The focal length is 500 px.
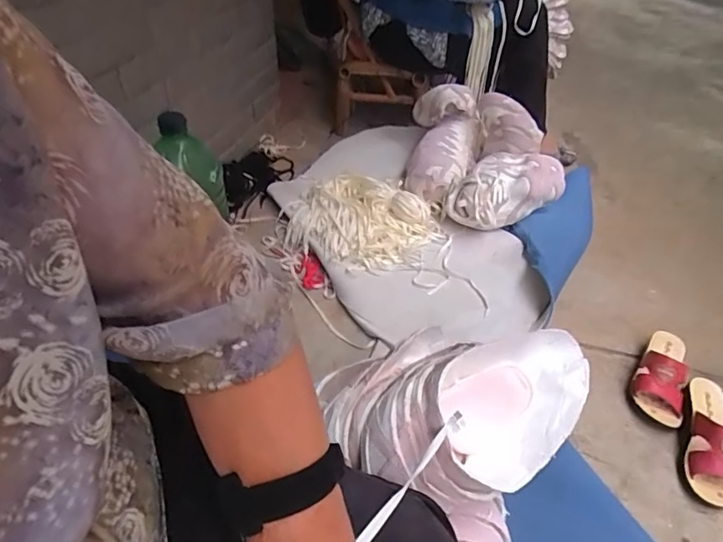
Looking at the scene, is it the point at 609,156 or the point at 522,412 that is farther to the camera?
the point at 609,156

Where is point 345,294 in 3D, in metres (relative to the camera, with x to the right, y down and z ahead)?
(-0.033, 0.050, 1.054)

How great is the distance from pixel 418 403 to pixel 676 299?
0.850m

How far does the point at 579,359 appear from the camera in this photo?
23.71 inches

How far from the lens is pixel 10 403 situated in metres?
0.195

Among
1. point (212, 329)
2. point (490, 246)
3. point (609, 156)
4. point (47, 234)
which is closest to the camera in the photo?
point (47, 234)

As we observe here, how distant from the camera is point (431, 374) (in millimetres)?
561

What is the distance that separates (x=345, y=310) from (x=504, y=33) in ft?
2.847

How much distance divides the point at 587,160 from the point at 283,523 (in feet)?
5.050

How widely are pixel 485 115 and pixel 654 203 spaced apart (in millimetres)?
558

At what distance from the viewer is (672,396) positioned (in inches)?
34.18

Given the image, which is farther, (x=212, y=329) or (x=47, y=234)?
(x=212, y=329)

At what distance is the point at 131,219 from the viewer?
0.746 ft

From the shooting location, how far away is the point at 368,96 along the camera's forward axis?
1479 millimetres

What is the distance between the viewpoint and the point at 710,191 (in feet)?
4.922

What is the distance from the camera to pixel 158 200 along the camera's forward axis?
0.785 feet

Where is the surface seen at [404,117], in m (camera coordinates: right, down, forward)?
(0.128, -0.454, 1.482)

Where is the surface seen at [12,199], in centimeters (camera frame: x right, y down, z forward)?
(-12.4, -2.5, 17.7)

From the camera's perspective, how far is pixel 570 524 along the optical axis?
67.6 centimetres

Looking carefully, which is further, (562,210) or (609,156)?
(609,156)

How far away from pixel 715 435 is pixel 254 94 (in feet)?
4.136

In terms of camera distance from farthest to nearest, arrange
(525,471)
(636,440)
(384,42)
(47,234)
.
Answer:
(384,42) → (636,440) → (525,471) → (47,234)

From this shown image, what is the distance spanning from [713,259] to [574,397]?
0.897 metres
